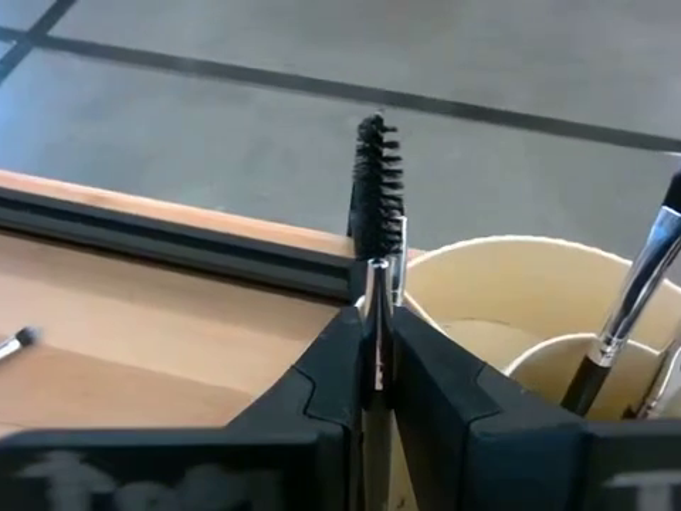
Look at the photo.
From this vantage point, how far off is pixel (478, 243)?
15 cm
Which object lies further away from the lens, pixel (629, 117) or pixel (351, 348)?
pixel (629, 117)
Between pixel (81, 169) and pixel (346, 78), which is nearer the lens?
pixel (81, 169)
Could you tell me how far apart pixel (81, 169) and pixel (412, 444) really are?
152 cm
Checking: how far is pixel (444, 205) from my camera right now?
133 cm
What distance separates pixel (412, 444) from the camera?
9 cm
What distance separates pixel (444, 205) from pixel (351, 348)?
129 cm
